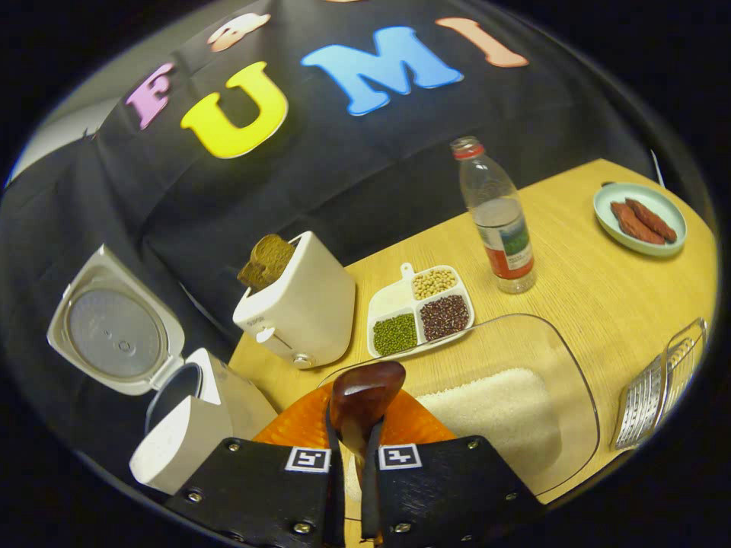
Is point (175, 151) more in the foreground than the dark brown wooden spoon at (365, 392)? no
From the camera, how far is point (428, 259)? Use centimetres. 45.5 centimetres
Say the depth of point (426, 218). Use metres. 0.591 metres
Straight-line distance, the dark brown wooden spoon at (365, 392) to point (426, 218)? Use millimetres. 571 millimetres
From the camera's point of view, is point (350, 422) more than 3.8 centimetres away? yes
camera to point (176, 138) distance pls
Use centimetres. 45.5 centimetres
